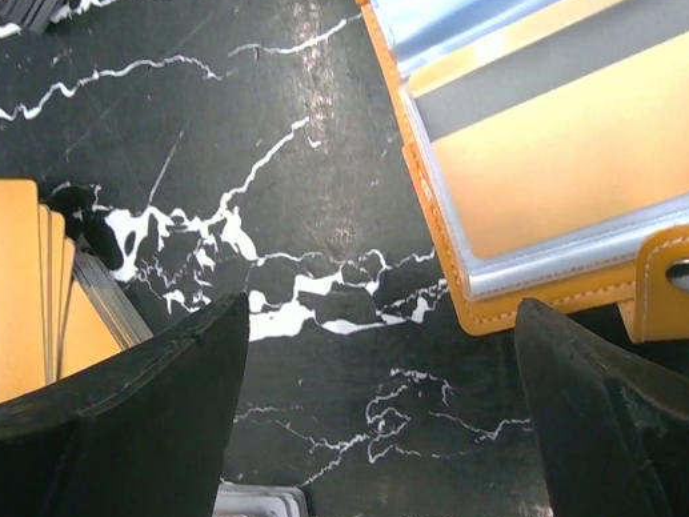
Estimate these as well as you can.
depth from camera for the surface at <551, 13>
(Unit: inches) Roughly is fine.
5 in.

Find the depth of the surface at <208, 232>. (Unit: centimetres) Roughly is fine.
21 cm.

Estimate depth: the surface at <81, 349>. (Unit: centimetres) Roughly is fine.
22 cm.

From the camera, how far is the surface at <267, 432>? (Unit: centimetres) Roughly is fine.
21 cm.

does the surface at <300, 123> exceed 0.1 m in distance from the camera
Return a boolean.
True

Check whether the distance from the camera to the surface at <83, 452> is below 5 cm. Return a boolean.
False

